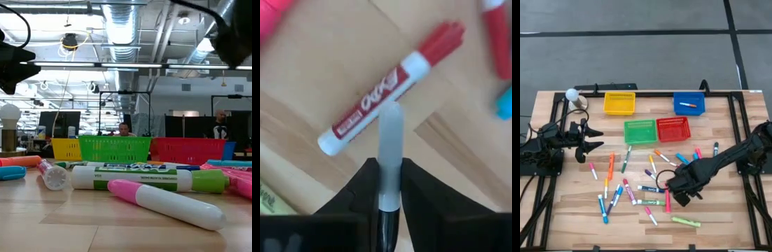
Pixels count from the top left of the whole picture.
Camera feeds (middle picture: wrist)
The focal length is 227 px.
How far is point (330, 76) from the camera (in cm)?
15.9
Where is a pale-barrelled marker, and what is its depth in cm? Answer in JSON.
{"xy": [389, 151], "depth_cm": 9.5}
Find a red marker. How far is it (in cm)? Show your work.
Pixel: (389, 88)
Endpoints: (324, 152), (461, 24)
Span in pixels = √((461 − 324)² + (152 − 24)²) = 187 px
Physical span ≈ 12.2 cm
Depth = focal length × physical span / span in pixels = 227 × 12.2 / 187 = 14.8 cm
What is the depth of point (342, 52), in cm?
15.2
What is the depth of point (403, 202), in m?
0.094
